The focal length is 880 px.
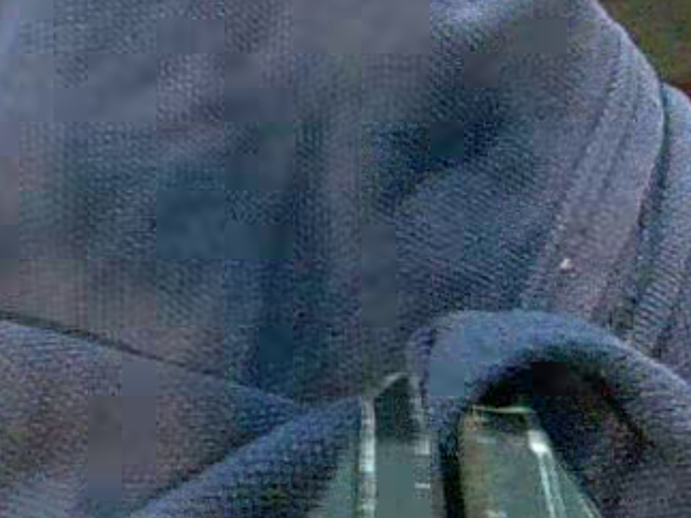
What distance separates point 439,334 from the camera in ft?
0.326

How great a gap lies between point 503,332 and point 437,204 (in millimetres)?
33

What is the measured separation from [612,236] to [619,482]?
38 mm

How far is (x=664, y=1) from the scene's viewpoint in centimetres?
26.2

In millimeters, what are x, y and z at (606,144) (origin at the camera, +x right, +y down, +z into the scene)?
(36, -16, 119)

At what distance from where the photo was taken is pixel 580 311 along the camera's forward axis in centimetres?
11.2

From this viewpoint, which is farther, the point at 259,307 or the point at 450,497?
the point at 259,307

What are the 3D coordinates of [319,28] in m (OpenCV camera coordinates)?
(-0.003, -0.031, 0.118)

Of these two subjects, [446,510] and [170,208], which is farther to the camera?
[170,208]

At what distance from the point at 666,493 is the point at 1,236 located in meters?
0.085

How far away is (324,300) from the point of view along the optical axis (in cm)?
12.0

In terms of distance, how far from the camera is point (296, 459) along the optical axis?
100 mm

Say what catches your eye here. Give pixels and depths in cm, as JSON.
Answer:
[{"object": "navy cloth", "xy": [279, 144], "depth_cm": 12.0}]

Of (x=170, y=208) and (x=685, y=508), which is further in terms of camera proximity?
(x=170, y=208)

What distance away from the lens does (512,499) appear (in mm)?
71

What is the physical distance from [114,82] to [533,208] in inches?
2.27

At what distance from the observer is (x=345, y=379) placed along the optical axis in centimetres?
11.7

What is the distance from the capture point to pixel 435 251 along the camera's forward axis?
11.7 cm
